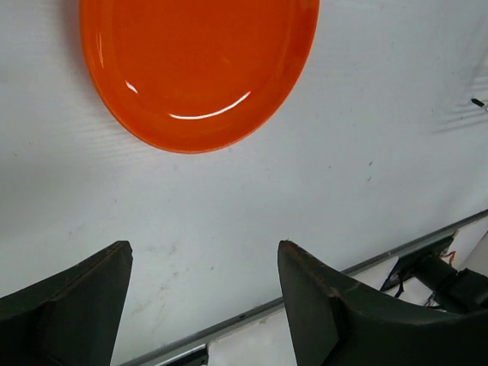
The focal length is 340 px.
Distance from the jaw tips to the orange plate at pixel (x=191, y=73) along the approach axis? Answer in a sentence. For the fingertips to be even with the orange plate, the arm must advance 11.9 cm.
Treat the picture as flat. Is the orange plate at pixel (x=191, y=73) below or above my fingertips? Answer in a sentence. In the picture, the orange plate at pixel (x=191, y=73) is above the fingertips.
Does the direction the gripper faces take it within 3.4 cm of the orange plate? yes
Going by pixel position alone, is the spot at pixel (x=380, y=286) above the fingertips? No.
